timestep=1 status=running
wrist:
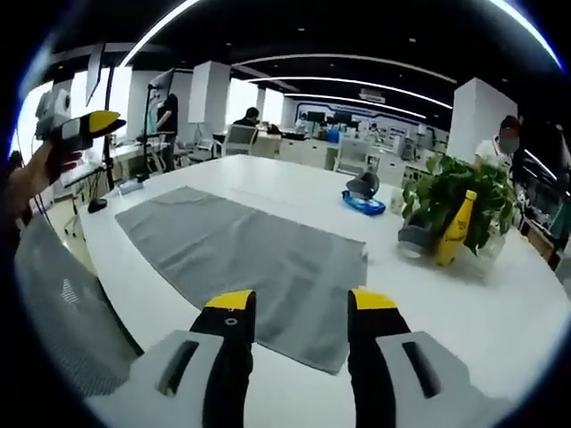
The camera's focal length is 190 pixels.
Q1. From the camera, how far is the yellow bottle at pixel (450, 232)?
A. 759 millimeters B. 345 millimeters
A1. B.

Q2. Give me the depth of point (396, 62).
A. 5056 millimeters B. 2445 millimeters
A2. B.

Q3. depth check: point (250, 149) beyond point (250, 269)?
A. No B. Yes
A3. B.

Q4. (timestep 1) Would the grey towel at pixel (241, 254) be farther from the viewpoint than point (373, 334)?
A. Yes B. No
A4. A.

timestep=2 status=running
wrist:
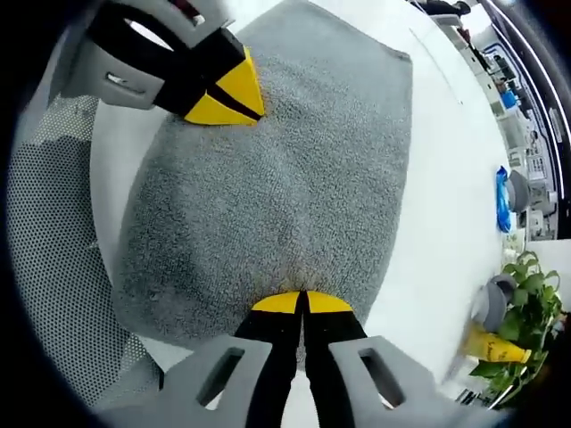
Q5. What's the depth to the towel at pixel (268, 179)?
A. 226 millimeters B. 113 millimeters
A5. B.

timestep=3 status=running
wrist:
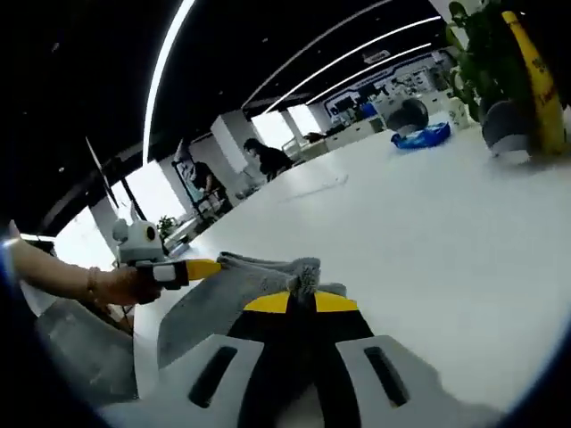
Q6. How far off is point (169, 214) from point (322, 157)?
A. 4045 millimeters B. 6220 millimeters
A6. A.

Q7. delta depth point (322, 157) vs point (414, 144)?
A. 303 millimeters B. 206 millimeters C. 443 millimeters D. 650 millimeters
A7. D.

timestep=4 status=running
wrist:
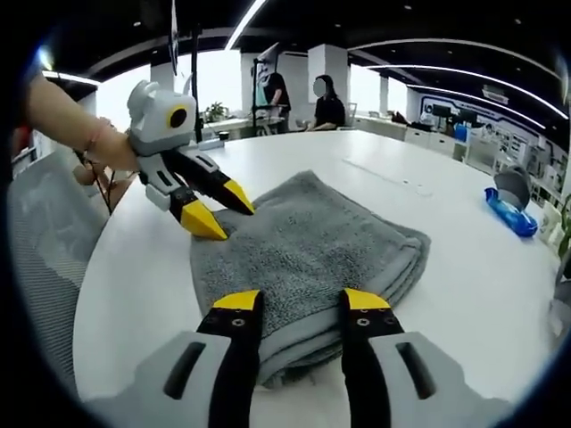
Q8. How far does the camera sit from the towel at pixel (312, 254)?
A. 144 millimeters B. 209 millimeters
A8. A.

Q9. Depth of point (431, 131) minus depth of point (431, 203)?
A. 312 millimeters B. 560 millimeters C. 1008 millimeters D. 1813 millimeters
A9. D.

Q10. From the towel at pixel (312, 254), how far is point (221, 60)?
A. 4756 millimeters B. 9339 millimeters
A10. A.

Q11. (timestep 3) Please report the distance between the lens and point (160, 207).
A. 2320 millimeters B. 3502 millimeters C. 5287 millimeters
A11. B.

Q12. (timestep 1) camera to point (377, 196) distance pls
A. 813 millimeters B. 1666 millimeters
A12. A.

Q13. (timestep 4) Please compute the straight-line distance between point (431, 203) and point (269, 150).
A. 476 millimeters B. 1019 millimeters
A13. A.

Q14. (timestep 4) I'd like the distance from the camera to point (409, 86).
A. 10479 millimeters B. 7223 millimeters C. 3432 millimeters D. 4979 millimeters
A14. D.

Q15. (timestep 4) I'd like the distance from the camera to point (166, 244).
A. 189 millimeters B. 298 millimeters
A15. A.

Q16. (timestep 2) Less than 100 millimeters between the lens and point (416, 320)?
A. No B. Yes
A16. A.

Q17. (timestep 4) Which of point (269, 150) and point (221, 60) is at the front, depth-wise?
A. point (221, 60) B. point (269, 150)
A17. B.

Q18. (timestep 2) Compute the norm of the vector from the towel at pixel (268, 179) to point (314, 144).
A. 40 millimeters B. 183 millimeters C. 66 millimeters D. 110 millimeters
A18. A.

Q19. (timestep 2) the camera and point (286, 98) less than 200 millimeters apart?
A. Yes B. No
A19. A.

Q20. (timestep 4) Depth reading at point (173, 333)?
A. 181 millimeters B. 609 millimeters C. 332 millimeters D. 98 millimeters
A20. D.

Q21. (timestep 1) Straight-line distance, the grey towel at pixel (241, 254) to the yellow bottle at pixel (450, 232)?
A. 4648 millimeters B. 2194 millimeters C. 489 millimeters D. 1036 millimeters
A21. C.

